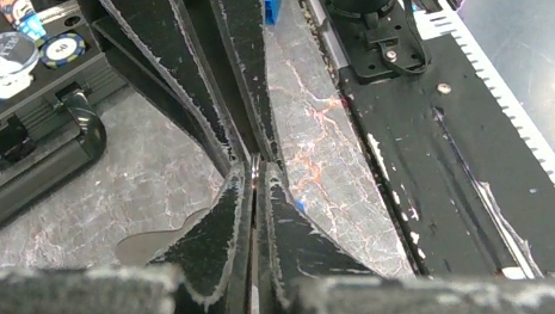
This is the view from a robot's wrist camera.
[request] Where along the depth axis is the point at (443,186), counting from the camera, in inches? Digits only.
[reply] 15.5
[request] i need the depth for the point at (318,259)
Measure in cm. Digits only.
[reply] 8.4
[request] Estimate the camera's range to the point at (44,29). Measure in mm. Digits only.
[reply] 452
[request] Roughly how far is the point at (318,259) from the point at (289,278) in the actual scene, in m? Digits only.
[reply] 0.012
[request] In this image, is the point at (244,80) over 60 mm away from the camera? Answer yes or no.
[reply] yes
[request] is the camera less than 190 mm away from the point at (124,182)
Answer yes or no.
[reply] no
